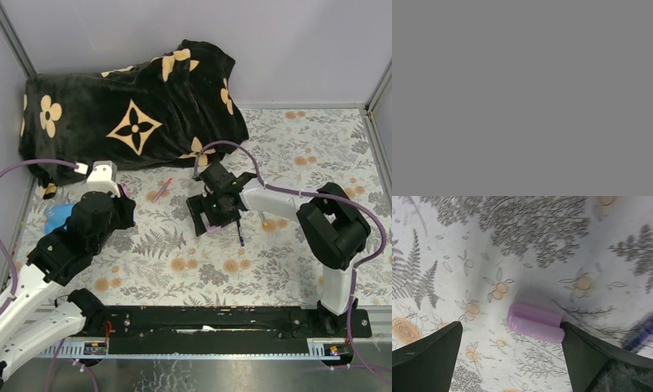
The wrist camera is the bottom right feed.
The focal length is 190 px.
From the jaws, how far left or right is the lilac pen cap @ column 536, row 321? right 0.8 inches
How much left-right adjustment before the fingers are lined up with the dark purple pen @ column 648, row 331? right 3.7 inches
